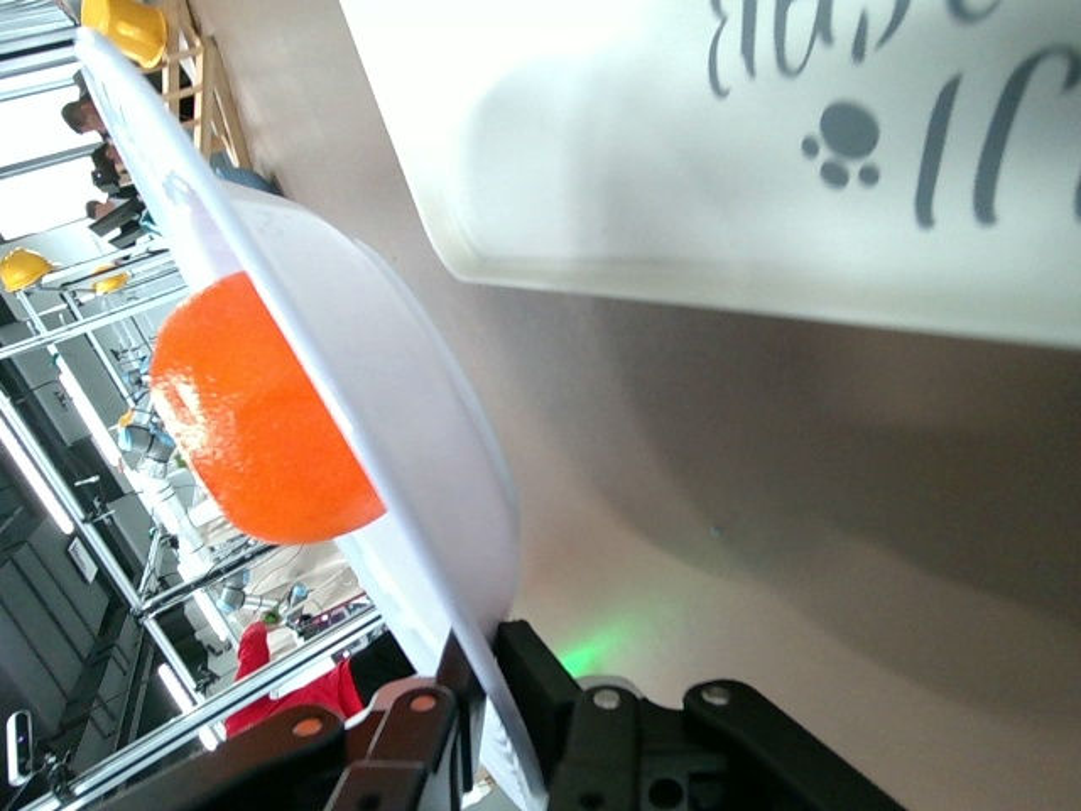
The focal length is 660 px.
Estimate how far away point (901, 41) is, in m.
0.129
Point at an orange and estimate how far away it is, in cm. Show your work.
Position in the image: (242, 409)
Opposite edges: (181, 307), (318, 539)
Size in pixels = √((318 − 181)² + (539 − 307)²) = 269 px
Physical size ≈ 6.5 cm
Distance = focal length × physical size ÷ size in pixels = 660 × 6.5 ÷ 269 = 15.9 cm
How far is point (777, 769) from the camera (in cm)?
9.4
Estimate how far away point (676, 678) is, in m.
0.396
